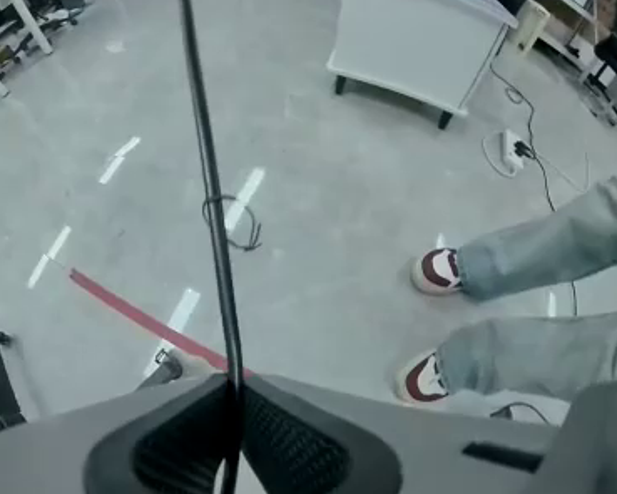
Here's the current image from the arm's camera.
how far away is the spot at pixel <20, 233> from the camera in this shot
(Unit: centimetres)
47.8

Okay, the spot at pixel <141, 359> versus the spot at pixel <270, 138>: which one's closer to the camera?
spot at pixel <141, 359>

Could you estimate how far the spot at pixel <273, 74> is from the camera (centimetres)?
88.7

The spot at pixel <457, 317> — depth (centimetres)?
61.2

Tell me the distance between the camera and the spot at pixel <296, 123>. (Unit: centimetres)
78.2

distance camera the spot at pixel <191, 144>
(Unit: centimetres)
69.1

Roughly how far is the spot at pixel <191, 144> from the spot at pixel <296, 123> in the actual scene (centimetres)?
34.4

